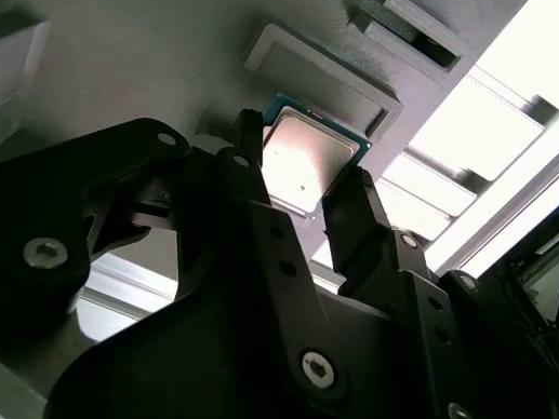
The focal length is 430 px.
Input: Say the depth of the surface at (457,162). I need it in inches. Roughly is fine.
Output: I'd say 7 in.
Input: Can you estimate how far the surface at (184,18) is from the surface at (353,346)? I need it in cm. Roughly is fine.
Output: Close to 12 cm.
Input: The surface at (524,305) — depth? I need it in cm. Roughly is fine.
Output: About 111 cm.
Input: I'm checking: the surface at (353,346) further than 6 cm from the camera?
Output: yes
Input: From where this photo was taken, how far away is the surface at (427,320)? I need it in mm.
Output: The camera is 87 mm from the surface at (427,320).
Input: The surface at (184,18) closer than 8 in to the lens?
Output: yes
